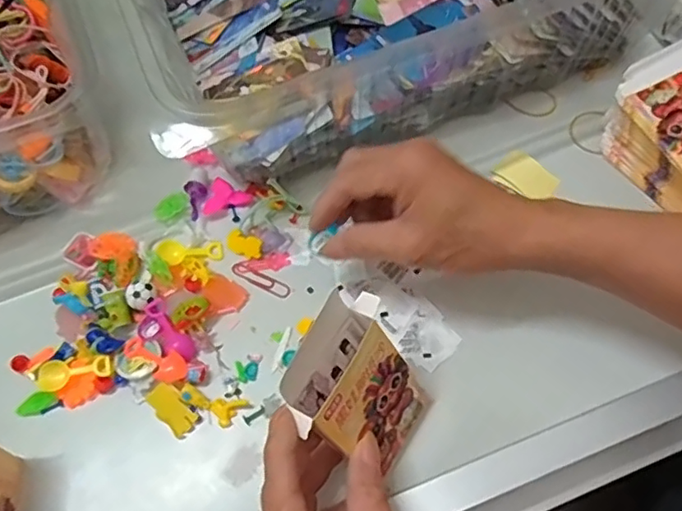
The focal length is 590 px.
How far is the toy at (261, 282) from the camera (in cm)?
44.3
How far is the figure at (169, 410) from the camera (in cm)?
39.4
